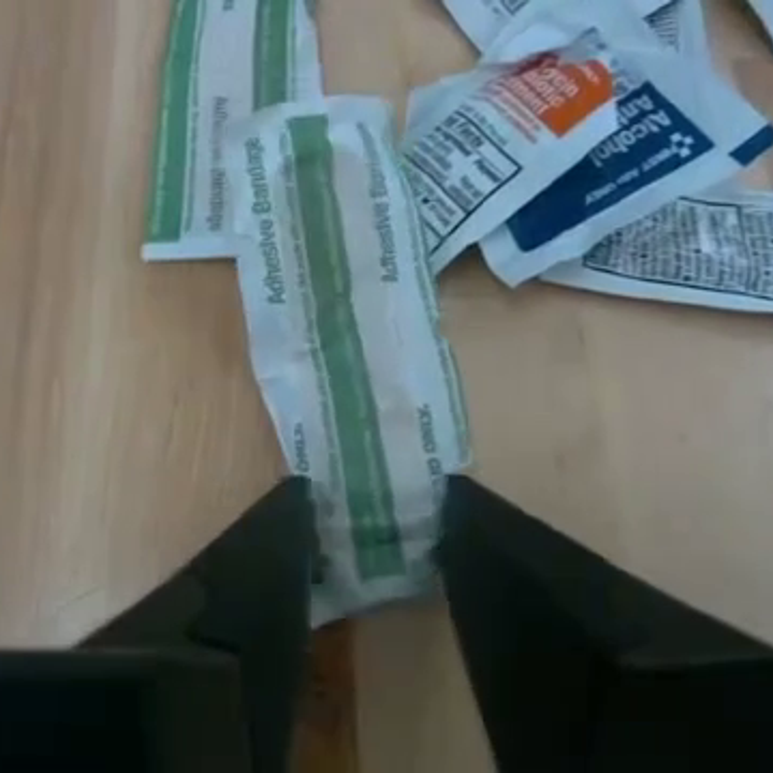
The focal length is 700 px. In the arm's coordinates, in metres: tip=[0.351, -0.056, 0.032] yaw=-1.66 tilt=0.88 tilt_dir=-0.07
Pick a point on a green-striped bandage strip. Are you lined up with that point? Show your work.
Green-striped bandage strip: pixel (351, 353)
Spot straight below the gripper: (380, 513)
Offset right in the image ≈ -0.005 m
Offset up in the image ≈ 0.018 m
Image right, in the arm's axes = (cos(yaw), sin(yaw)) = (cos(-1.66), sin(-1.66)) = (-0.089, -0.996)
Image up, in the arm's axes = (-sin(yaw), cos(yaw)) = (0.996, -0.089)
Move = offset right * image right + offset up * image up = -0.005 * (-0.089, -0.996) + 0.018 * (0.996, -0.089) = (0.018, 0.003) m
Target = tip + move = (0.351, -0.056) + (0.018, 0.003) = (0.369, -0.053) m
Length of the move = sqrt(0.018^2 + 0.003^2) = 0.018 m
Lined up (within 0.02 m)? 0.018 < 0.02, so yes
